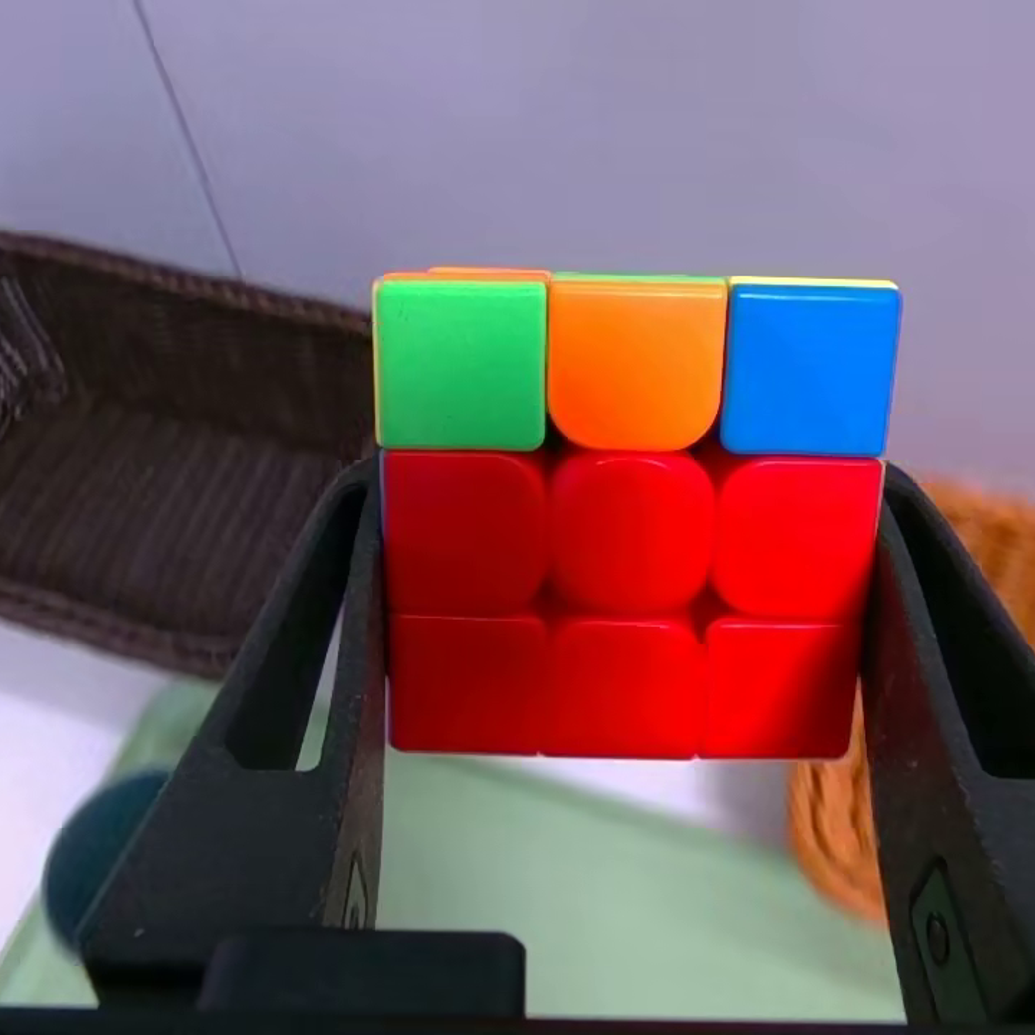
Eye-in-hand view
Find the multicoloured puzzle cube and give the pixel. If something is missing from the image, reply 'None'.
[630, 575]

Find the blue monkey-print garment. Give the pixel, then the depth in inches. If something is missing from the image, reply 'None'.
None

